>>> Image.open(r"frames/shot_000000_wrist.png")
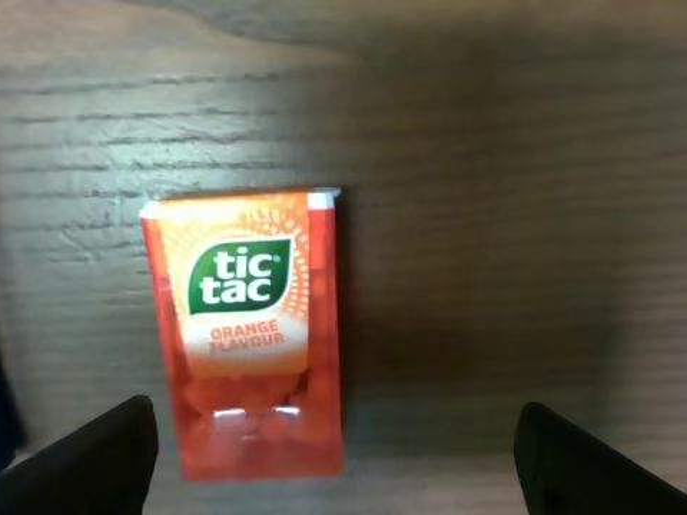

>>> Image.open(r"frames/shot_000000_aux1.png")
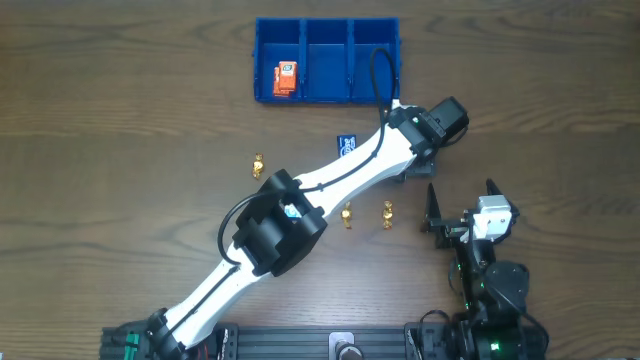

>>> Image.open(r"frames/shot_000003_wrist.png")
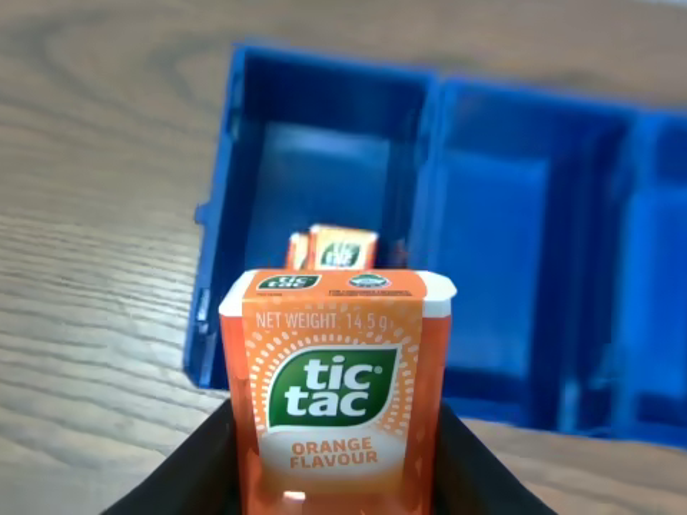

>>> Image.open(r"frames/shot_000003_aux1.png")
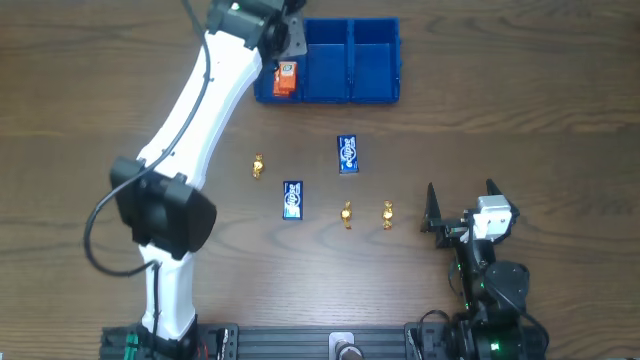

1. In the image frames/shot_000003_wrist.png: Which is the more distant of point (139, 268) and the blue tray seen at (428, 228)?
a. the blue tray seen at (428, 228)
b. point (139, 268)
b
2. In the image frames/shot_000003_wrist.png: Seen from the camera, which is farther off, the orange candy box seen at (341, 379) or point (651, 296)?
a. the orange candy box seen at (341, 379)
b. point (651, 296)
b
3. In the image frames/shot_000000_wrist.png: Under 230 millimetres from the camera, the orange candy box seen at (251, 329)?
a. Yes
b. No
a
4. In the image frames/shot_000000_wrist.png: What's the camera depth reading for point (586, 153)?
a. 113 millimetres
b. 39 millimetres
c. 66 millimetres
a
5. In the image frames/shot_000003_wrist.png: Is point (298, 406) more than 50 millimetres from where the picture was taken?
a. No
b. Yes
b
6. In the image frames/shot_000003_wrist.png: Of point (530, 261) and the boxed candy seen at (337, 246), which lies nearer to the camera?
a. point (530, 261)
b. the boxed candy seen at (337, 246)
b
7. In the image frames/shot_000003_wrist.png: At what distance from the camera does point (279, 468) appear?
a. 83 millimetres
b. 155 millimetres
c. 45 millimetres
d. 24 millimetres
a
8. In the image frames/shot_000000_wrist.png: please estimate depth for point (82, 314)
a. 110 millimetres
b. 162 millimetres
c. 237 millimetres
a
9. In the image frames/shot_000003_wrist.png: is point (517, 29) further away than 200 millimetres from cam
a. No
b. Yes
b
